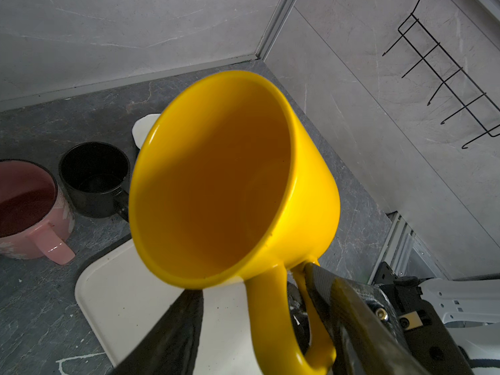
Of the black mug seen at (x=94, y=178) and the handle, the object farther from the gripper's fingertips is the black mug.
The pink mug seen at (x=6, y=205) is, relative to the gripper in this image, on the left.
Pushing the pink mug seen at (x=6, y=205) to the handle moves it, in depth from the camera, closer
